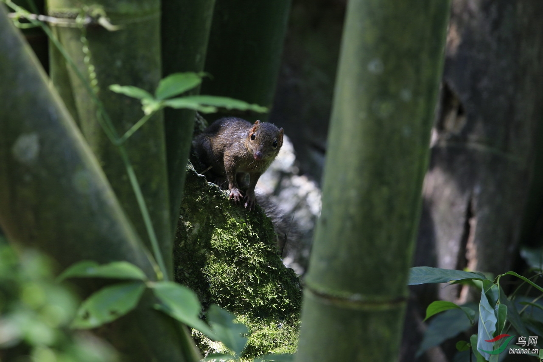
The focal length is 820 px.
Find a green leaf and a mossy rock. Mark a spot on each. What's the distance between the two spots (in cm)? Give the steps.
Green leaf: at (104, 270), depth ≈ 80.3 cm
Mossy rock: at (236, 267), depth ≈ 139.9 cm
Offset in the image plane ≈ 11.9 cm
Depth offset = 139.9 - 80.3 = 59.6 cm
Distance = sqrt(offset in the image plane^2 + depth offset^2) = sqrt(11.9^2 + 59.6^2) = 60.8 cm
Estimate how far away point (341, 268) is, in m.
0.869
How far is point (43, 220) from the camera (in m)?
0.847
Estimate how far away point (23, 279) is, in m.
0.702
